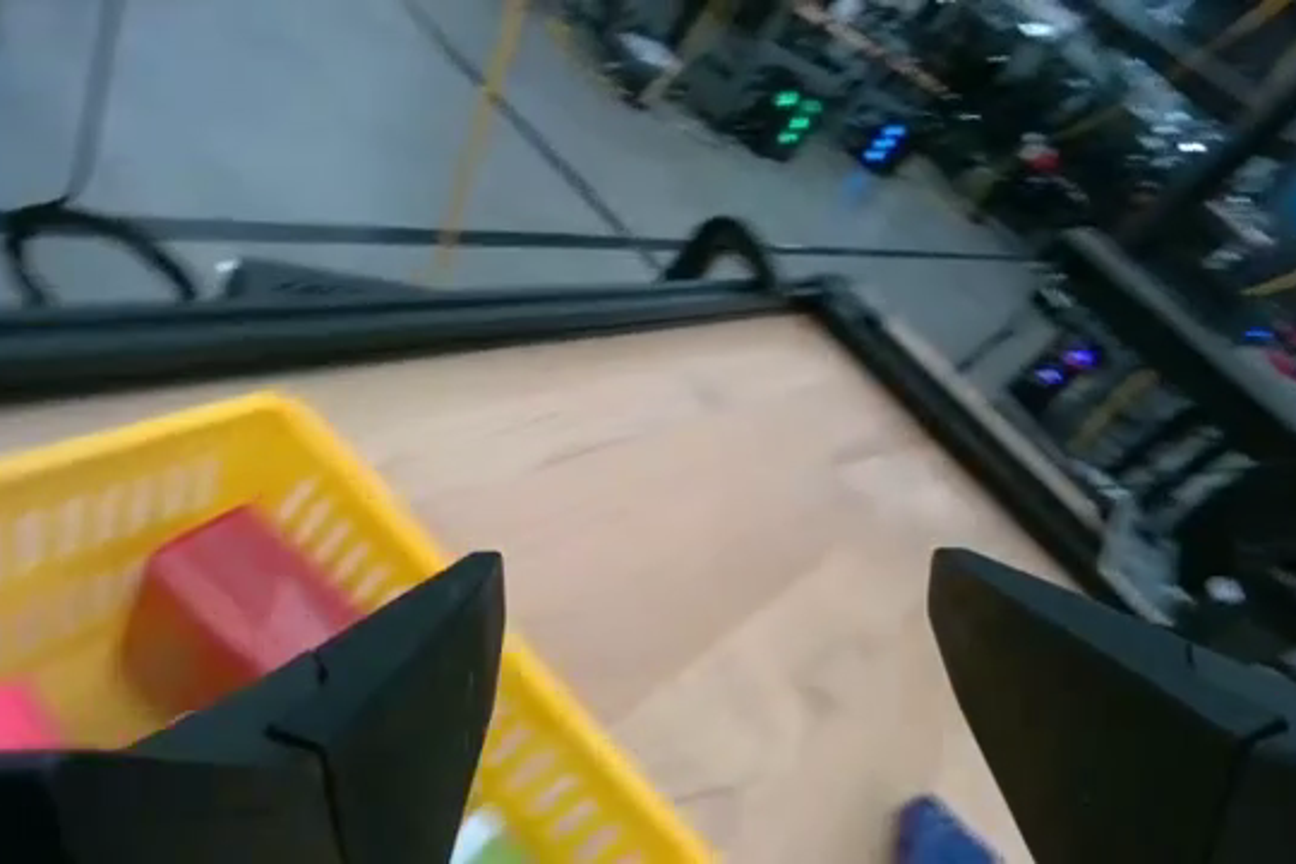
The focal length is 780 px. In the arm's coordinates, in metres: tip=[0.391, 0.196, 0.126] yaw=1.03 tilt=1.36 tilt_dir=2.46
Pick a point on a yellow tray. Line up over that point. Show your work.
Yellow tray: at (15, 538)
Going straight down, the gripper lands: below the image
Offset right in the image ≈ -0.099 m
Offset up in the image ≈ 0.030 m
Image right, in the arm's axes = (cos(yaw), sin(yaw)) = (cos(1.03), sin(1.03)) = (0.515, 0.857)
Image up, in the arm's axes = (-sin(yaw), cos(yaw)) = (-0.857, 0.515)
Move = offset right × image right + offset up × image up = -0.099 × (0.515, 0.857) + 0.030 × (-0.857, 0.515) = (-0.077, -0.069) m
New position = tip + move = (0.391, 0.196) + (-0.077, -0.069) = (0.314, 0.127) m
Length of the move = √((-0.077)² + (-0.069)²) = 0.103 m
Lined up before moving (within 0.02 m)? 0.103 ≥ 0.02, so no
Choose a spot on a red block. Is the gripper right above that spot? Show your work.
Red block: at (243, 608)
Going straight down, the gripper lands: below the image
Offset right in the image ≈ -0.056 m
Offset up in the image ≈ 0.029 m
Image right, in the arm's axes = (cos(yaw), sin(yaw)) = (cos(1.03), sin(1.03)) = (0.515, 0.857)
Image up, in the arm's axes = (-sin(yaw), cos(yaw)) = (-0.857, 0.515)
Move = offset right × image right + offset up × image up = -0.056 × (0.515, 0.857) + 0.029 × (-0.857, 0.515) = (-0.054, -0.033) m
New position = tip + move = (0.391, 0.196) + (-0.054, -0.033) = (0.337, 0.163) m
Length of the move = √((-0.054)² + (-0.033)²) = 0.063 m
Lined up (within 0.02 m)? 0.063 ≥ 0.02, so no
